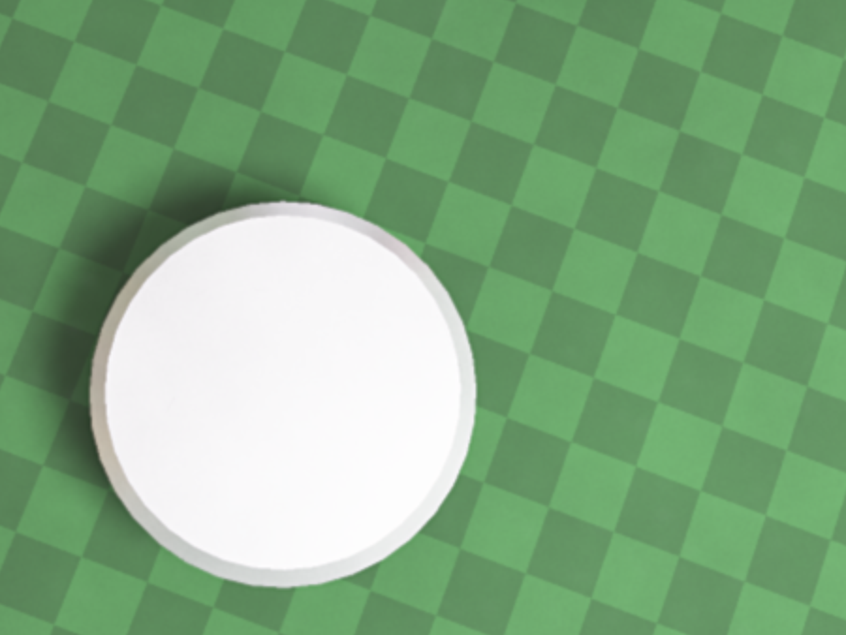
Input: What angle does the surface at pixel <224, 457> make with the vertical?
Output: 90°
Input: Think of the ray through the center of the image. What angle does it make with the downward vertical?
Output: 9°
